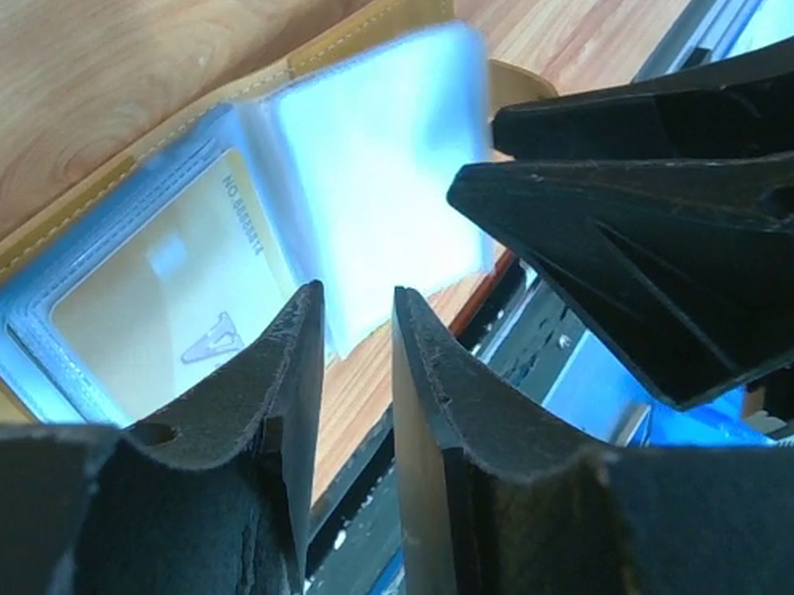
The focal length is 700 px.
Which side would I find the gold credit card on relative to my fingers, left or right?

left

please estimate depth for the gold credit card
Report lengths in mm.

~153 millimeters

